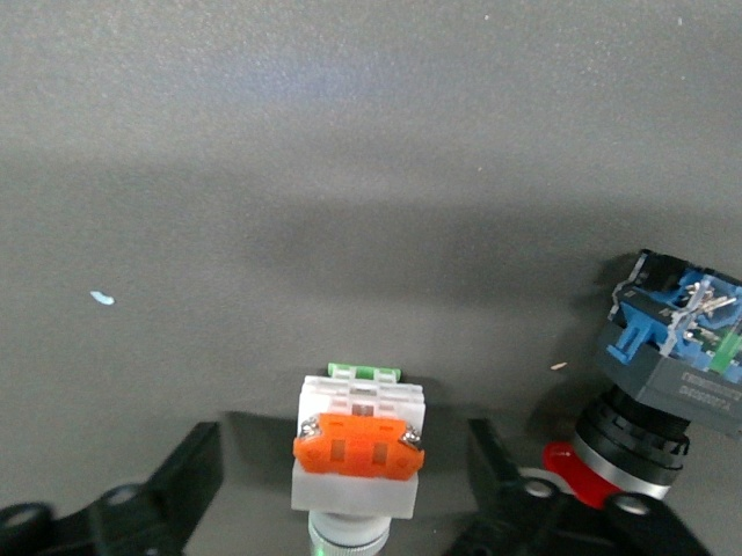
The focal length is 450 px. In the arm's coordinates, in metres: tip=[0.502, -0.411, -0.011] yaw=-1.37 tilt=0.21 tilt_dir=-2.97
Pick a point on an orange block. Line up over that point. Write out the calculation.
Orange block: at (355, 446)
Going straight down, the gripper lands at: (346, 452)
Error right in the image ≈ 0.006 m
Error up in the image ≈ 0.028 m
Image right, in the arm's axes = (cos(yaw), sin(yaw)) = (cos(-1.37), sin(-1.37)) = (0.199, -0.980)
Image up, in the arm's axes = (-sin(yaw), cos(yaw)) = (0.980, 0.199)
Move = error right × image right + error up × image up = 0.006 × (0.199, -0.980) + 0.028 × (0.980, 0.199) = (0.029, 0.000) m
Goal = tip + move = (0.502, -0.411) + (0.029, 0.000) = (0.531, -0.411) m
Length of the move = √(0.029² + 0.000²) = 0.029 m
Lined up to begin with (within 0.02 m)? 0.029 ≥ 0.02, so no
